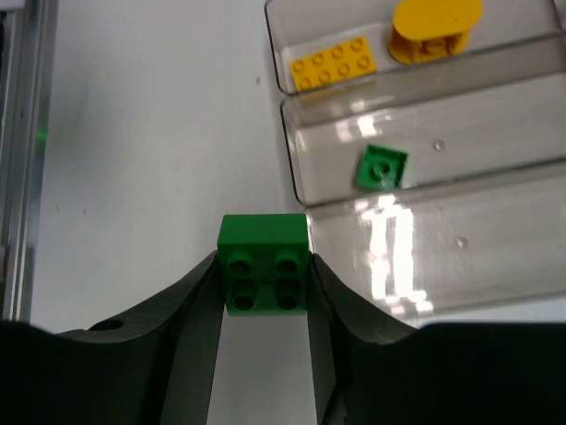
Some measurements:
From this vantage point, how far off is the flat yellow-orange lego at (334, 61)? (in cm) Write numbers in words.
Twenty-nine centimetres
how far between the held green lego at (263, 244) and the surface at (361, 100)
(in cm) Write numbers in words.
Twenty-two centimetres
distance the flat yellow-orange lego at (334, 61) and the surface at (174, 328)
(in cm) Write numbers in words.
Twenty-seven centimetres
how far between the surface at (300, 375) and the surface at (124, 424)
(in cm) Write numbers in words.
Twenty-four centimetres
